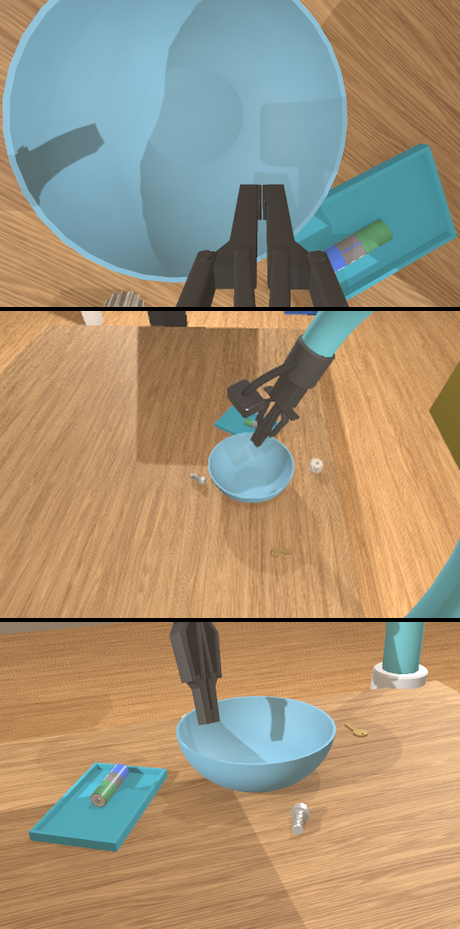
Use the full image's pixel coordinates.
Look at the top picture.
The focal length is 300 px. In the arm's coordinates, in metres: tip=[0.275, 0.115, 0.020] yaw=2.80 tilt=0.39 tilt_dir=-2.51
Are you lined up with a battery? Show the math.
Battery: at (359, 244)
Spot straight below the gripper: (243, 165)
Offset right in the picture ≈ 0.092 m
Offset up in the picture ≈ -0.068 m
Picture right, in the arm's axes = (cos(yaw), sin(yaw)) = (cos(2.80), sin(2.80)) = (-0.942, 0.335)
Picture up, in the arm's axes = (-sin(yaw), cos(yaw)) = (-0.335, -0.942)
Move = offset right × picture right + offset up × picture up = 0.092 × (-0.942, 0.335) + (-0.068) × (-0.335, -0.942) = (-0.064, 0.095) m
Goal = tip + move = (0.275, 0.115) + (-0.064, 0.095) = (0.211, 0.210) m
Distance to move = √((-0.064)² + 0.095²) = 0.115 m
Lined up (within 0.02 m)? 0.115 ≥ 0.02, so no
